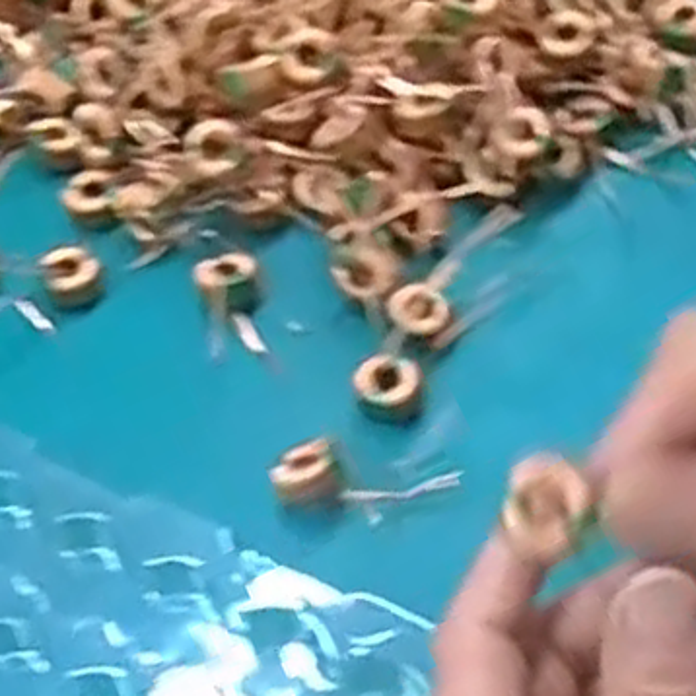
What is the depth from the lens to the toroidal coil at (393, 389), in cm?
42.2
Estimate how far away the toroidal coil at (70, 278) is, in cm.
45.5
